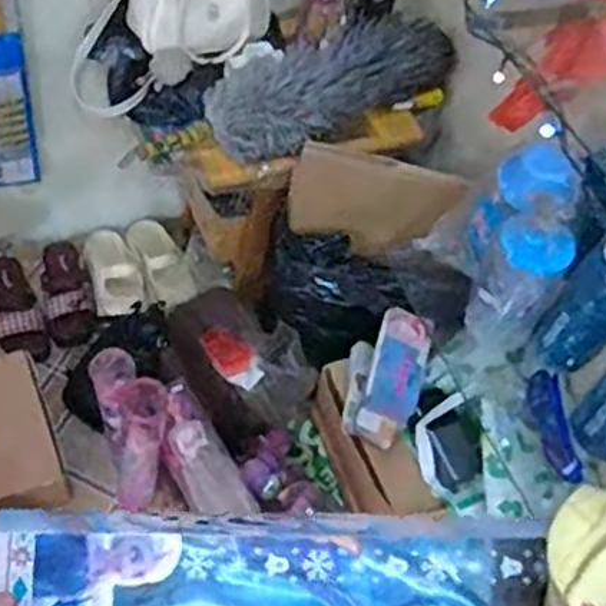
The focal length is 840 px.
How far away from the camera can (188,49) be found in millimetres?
1304

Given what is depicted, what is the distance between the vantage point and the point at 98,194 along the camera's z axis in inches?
65.75

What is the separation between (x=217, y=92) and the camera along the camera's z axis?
48.26 inches

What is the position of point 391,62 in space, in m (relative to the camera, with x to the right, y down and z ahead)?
(0.128, -0.358, 1.265)

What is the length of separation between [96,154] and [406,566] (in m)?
1.333

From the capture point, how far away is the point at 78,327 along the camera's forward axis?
63.32 inches

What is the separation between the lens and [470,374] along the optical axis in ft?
3.972

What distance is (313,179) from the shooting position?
49.56 inches

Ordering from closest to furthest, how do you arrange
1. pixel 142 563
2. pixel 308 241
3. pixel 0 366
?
pixel 142 563 < pixel 308 241 < pixel 0 366

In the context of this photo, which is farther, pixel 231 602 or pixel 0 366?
pixel 0 366

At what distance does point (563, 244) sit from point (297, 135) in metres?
0.461

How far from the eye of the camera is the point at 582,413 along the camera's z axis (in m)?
0.994

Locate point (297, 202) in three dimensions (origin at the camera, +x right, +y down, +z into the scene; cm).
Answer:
(-1.1, -15.2, 127.2)

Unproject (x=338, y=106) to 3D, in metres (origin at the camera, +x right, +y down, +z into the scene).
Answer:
(0.049, -0.288, 1.238)

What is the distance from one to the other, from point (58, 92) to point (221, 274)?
44.3 centimetres

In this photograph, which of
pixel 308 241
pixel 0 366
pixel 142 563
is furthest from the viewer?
pixel 0 366

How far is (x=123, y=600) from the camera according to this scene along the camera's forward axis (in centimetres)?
37.1

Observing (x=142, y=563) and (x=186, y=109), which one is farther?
(x=186, y=109)

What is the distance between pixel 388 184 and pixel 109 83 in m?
0.451

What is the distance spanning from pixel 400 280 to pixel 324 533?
2.826 ft

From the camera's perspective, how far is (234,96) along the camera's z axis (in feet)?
3.924

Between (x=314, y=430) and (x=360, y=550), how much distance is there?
3.631ft

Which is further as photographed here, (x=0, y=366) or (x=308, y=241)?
(x=0, y=366)
